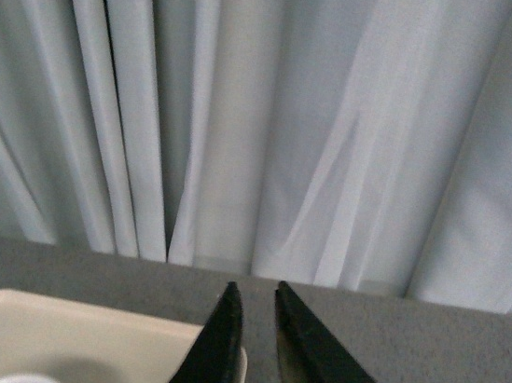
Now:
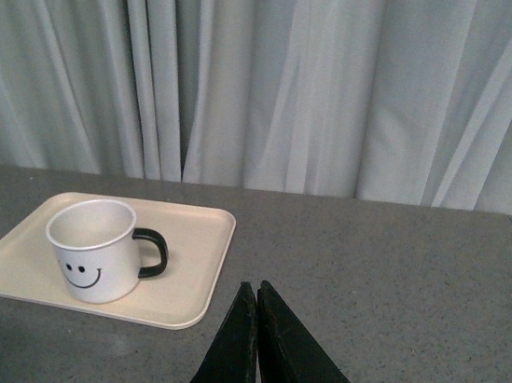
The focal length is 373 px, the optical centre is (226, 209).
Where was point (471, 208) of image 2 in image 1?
out of view
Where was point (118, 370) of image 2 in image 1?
out of view
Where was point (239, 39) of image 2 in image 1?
[256, 77]
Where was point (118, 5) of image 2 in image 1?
[63, 19]
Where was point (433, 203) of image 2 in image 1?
out of view
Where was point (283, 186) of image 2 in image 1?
[312, 278]
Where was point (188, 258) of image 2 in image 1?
out of view
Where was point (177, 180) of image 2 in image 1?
[161, 259]
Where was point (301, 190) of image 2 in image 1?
[336, 283]
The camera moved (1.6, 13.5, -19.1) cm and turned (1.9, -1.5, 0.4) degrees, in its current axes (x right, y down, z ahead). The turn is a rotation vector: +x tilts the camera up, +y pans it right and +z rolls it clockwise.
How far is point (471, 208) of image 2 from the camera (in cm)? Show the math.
Same point in image 1: out of view, so can't triangulate
Depth by eye ≈ 57.8 cm
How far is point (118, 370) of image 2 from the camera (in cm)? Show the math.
Same point in image 1: out of view, so can't triangulate
Depth by eye ≈ 34.9 cm
